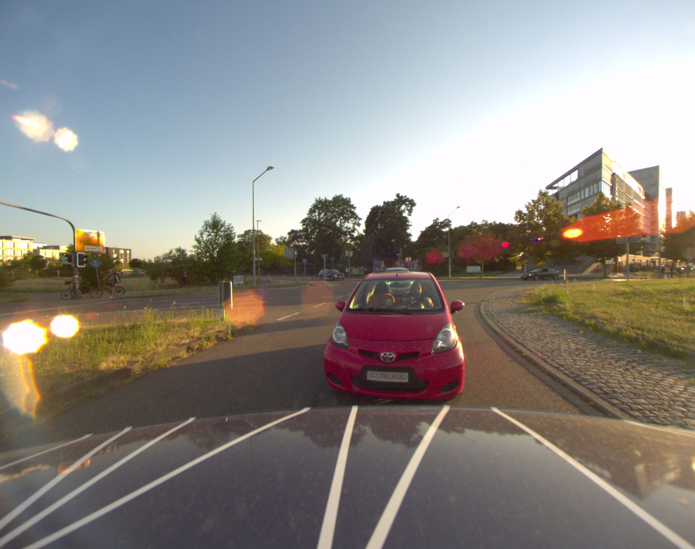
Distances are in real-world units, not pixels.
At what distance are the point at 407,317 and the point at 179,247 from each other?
29641 millimetres

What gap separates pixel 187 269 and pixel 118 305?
39.0 feet

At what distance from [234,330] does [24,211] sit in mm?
18133

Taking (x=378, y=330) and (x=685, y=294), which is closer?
(x=378, y=330)

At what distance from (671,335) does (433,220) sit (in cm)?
7450

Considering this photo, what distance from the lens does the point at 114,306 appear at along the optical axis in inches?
580

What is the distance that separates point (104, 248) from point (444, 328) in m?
25.1

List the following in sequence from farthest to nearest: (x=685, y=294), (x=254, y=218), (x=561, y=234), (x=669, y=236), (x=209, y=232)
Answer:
(x=669, y=236) > (x=561, y=234) > (x=209, y=232) > (x=254, y=218) > (x=685, y=294)

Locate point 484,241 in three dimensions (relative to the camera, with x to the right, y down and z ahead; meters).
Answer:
(20.14, -4.83, 39.06)

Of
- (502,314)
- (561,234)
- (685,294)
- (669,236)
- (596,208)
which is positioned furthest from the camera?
(669,236)

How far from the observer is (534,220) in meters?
38.0

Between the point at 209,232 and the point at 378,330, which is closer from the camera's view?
the point at 378,330

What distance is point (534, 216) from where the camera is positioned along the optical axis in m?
40.6

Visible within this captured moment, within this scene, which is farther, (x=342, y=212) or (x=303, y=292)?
(x=342, y=212)

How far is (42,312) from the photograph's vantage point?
42.8 feet

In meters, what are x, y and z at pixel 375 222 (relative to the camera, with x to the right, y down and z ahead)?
(5.61, -10.46, 53.78)

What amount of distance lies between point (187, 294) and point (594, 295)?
78.6 ft

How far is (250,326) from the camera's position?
7.62 meters

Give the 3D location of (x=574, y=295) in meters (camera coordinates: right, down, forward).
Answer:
(9.81, 0.89, 11.43)

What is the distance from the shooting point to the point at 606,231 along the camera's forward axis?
37.3 m

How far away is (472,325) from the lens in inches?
288

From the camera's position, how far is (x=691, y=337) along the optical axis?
4.77 m

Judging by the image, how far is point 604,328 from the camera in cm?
570
